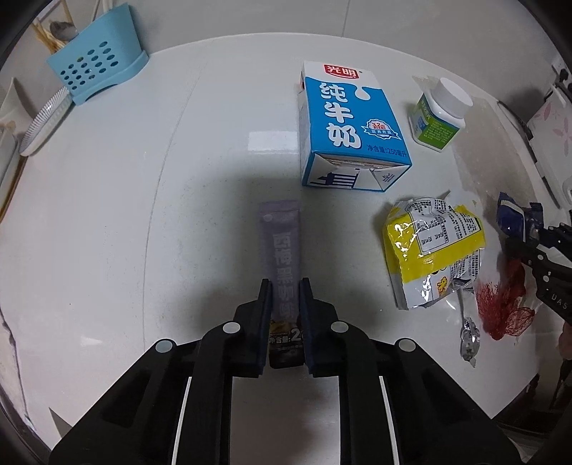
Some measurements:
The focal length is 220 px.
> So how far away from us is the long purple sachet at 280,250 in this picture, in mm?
About 131mm from the camera.
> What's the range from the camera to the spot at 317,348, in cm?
Close to 7.2cm.
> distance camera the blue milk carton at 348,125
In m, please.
Close to 0.119m.
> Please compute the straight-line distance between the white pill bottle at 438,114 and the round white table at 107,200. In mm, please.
296mm or so.
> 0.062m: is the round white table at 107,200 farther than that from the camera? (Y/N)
Y
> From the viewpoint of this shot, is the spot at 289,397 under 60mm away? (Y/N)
N
